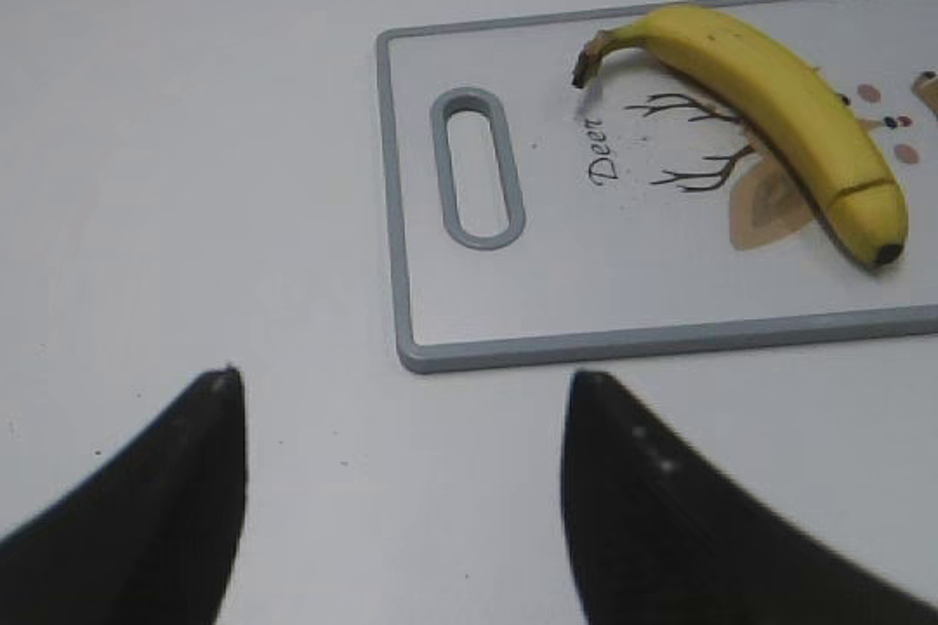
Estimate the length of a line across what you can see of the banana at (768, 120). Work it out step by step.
Physical span ≈ 16.3 cm
Opposite edges: (619, 28), (905, 205)
Span in pixels = √((905 − 619)² + (205 − 28)²) = 336 px
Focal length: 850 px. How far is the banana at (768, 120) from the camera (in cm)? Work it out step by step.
Depth = focal length × physical span ÷ span in pixels = 850 × 16.3 ÷ 336 = 41.2 cm
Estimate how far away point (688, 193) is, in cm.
41.6
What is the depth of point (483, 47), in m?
0.497
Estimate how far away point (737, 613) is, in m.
0.065
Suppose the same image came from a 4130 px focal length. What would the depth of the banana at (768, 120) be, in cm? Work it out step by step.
Depth = focal length × physical span ÷ span in pixels = 4130 × 16.3 ÷ 336 = 200.4 cm
